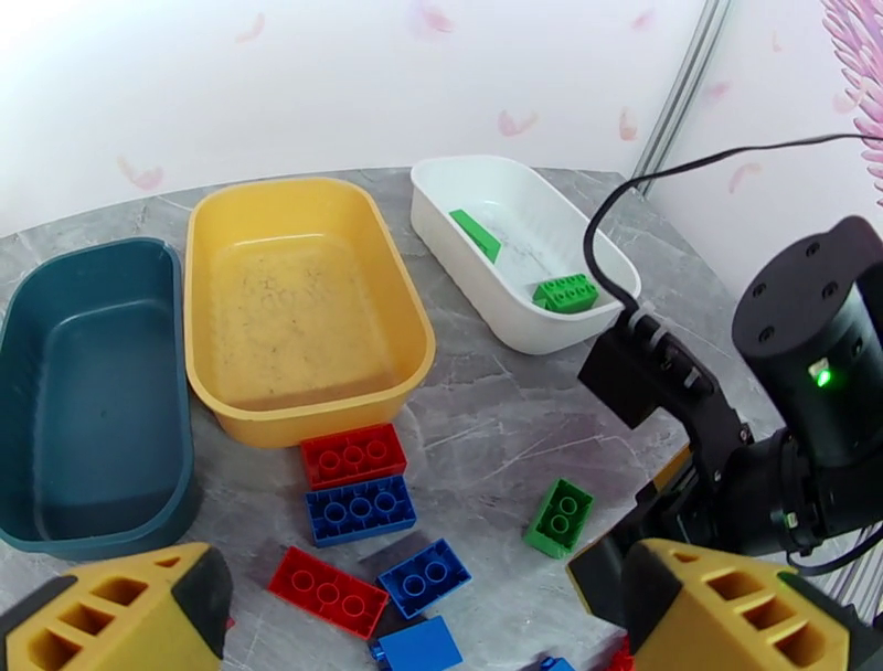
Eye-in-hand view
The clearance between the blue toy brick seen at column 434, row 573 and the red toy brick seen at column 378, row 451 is 51 millimeters.
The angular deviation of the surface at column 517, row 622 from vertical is 90°.
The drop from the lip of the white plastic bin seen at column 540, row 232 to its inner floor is 62 millimeters.
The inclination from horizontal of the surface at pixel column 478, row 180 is 80°.
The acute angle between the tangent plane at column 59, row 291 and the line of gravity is 9°.
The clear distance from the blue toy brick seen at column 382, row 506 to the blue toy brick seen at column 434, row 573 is 16 millimeters.
